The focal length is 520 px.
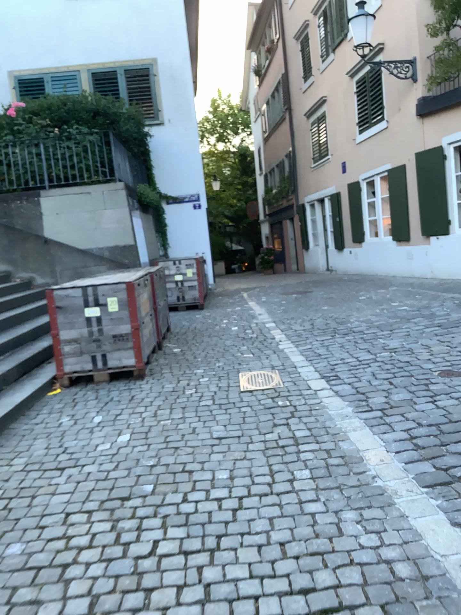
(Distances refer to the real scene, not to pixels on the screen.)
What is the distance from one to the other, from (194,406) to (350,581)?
221cm

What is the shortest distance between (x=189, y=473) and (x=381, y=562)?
1.20 meters

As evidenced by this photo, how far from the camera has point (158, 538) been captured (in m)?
2.26

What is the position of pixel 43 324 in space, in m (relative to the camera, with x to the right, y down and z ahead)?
(-1.78, 0.22, 4.92)

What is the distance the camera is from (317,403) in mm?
3770

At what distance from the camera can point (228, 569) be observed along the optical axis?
2.02 meters

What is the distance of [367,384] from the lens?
158 inches

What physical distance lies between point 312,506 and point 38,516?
1339mm

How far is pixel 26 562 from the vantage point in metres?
2.19

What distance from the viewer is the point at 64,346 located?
4828 millimetres

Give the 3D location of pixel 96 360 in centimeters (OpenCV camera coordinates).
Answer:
(-125, 56, 483)

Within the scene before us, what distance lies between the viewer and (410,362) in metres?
4.38

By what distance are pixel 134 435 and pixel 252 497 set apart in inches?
47.2

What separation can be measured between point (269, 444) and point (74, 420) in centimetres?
158

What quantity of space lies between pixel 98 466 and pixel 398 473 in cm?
169

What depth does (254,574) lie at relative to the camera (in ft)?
6.48

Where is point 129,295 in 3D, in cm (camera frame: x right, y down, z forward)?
(-94, -5, 485)

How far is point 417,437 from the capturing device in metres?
2.96
